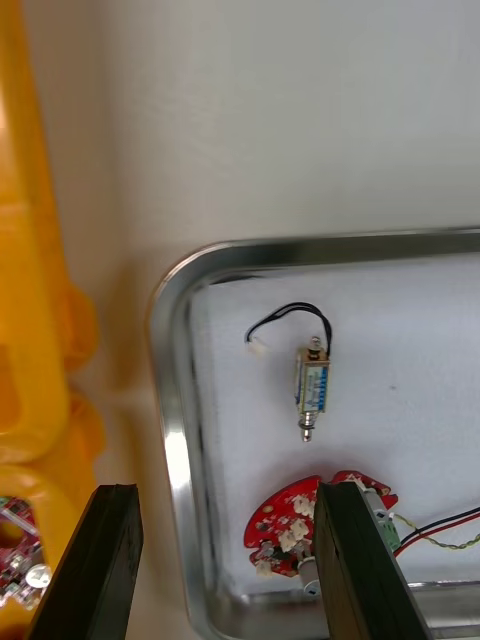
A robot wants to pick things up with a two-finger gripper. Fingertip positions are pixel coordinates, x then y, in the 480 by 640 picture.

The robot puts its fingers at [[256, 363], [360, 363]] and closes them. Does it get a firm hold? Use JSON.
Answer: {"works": true}

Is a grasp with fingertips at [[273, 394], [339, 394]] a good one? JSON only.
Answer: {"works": true}

